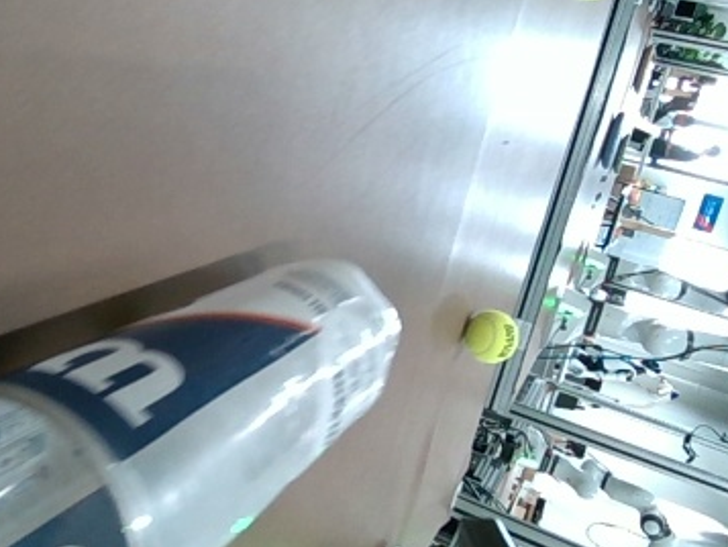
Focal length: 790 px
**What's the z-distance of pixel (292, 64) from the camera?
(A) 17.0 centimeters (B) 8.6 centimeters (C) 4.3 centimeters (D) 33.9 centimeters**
(D)

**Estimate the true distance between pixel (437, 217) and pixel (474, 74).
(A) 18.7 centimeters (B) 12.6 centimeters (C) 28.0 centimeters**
(B)

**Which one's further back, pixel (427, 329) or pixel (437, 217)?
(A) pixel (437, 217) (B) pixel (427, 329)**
(B)

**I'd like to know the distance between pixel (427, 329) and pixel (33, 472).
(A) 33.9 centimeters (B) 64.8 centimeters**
(B)

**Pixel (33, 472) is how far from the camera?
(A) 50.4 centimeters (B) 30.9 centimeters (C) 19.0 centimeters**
(C)

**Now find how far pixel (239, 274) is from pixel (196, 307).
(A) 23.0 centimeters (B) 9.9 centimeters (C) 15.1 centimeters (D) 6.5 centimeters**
(B)

